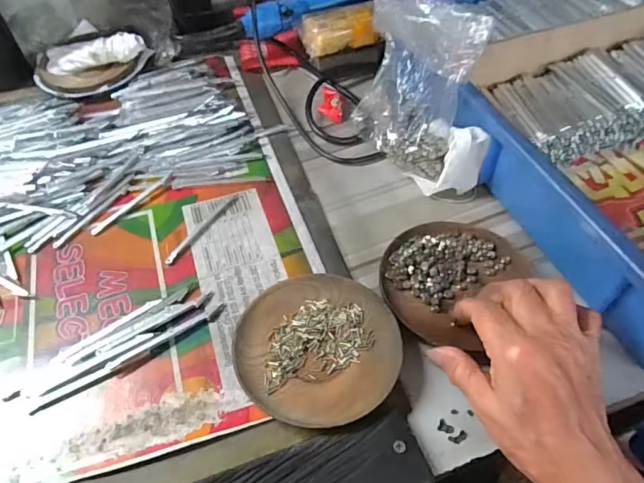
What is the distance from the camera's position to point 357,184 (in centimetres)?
44.6

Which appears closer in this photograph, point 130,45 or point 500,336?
point 500,336

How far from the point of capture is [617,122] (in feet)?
1.47

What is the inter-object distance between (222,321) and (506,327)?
20.0 centimetres

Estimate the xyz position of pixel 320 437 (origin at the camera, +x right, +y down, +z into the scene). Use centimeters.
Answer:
(-0.2, 12.7, 29.1)

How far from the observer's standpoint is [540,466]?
0.25 meters

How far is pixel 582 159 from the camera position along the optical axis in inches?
18.30

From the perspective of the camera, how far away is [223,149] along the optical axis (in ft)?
1.52

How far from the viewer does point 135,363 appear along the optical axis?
0.33m

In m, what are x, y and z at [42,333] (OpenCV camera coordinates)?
(-0.218, 0.072, 0.341)

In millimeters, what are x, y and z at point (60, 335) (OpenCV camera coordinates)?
(-203, 73, 341)

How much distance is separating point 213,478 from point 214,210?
0.23 m

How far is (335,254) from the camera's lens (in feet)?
1.29

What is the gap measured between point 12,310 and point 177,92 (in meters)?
0.27

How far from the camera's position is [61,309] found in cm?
35.6

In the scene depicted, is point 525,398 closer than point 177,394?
Yes

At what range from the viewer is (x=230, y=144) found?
0.47m

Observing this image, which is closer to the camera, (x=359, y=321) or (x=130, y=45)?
(x=359, y=321)

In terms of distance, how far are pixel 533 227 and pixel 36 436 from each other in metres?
0.41

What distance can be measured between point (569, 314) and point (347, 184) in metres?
0.22

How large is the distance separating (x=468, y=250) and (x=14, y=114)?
48.8cm

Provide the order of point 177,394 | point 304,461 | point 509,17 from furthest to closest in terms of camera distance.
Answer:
point 509,17 → point 177,394 → point 304,461

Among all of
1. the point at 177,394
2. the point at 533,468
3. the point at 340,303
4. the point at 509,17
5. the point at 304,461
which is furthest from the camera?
the point at 509,17
